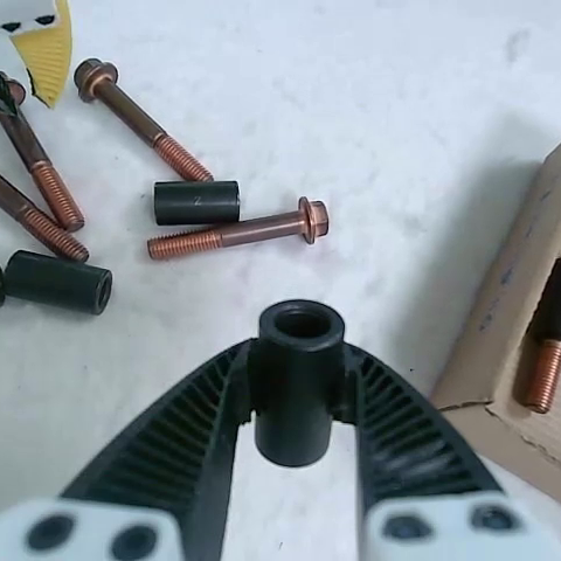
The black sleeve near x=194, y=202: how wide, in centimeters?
1.6 centimeters
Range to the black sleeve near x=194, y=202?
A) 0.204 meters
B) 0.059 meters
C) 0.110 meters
A
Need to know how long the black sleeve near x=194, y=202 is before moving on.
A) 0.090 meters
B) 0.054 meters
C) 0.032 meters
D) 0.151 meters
C
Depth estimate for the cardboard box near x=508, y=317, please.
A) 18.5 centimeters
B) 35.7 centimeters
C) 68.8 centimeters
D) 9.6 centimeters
A
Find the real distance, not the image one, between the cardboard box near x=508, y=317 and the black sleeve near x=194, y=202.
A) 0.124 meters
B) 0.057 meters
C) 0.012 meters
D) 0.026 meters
A
